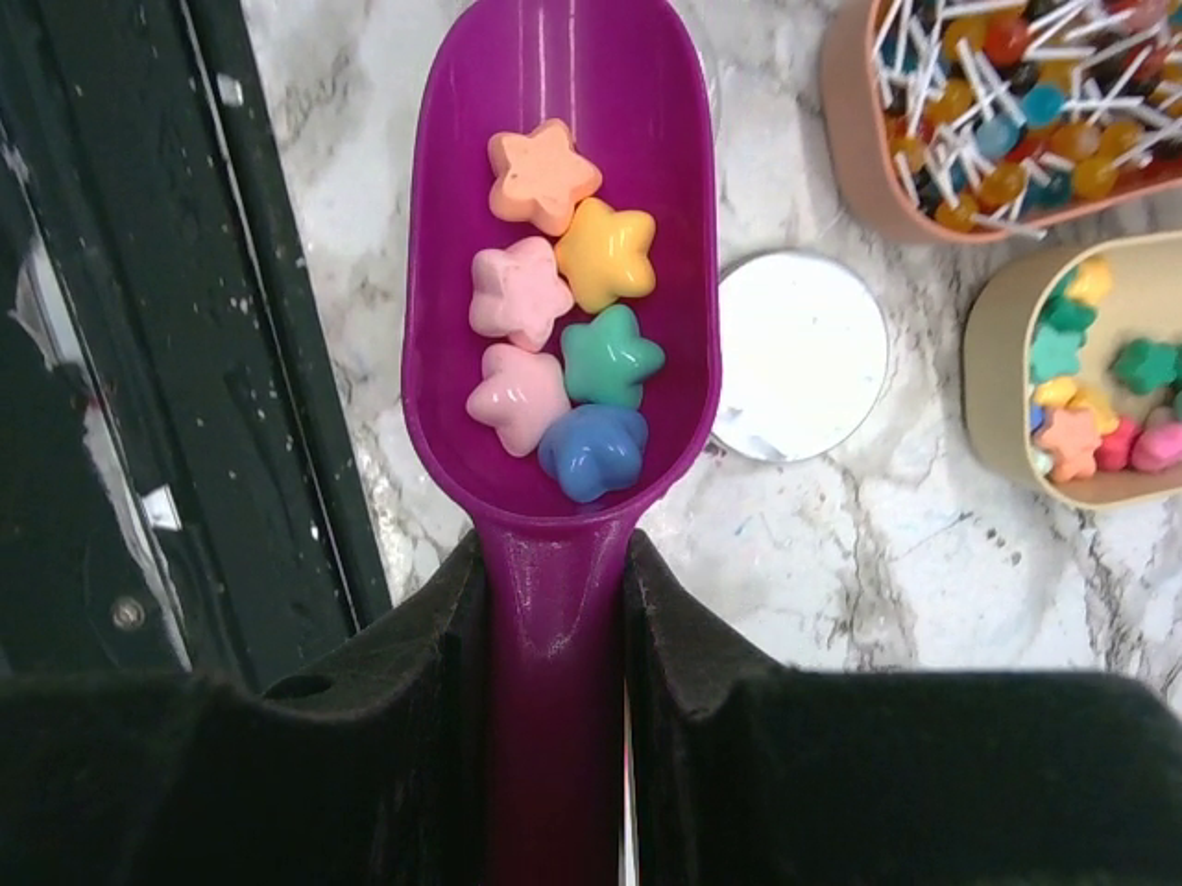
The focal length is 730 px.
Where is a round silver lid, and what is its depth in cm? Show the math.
Position in the image: (802, 322)
Edges: (797, 459), (808, 253)
Size in the image = √((808 - 797)² + (459 - 253)²) = 206 px
True size ≈ 8.1 cm
Depth = focal length · true size / size in the image = 730 · 8.1 / 206 = 28.7 cm
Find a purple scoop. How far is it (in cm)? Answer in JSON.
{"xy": [604, 65], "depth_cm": 15.1}
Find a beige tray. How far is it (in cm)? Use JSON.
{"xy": [1142, 305], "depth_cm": 30.4}
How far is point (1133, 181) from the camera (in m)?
0.272
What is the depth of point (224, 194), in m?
0.251
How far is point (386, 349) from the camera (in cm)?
26.9
